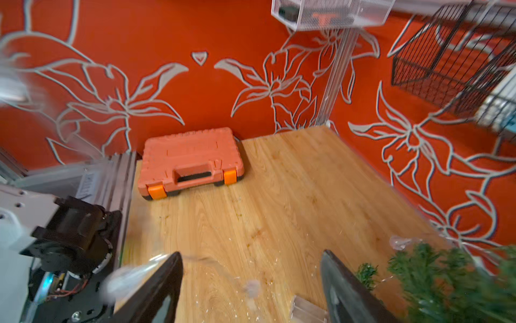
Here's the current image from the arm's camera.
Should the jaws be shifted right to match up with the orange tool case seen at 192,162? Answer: No
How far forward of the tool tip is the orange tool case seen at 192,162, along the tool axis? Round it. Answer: 37 cm
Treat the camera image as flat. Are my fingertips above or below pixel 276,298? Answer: Above
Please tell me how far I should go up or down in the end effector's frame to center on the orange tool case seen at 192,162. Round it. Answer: 14 cm down
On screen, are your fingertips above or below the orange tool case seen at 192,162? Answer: Below
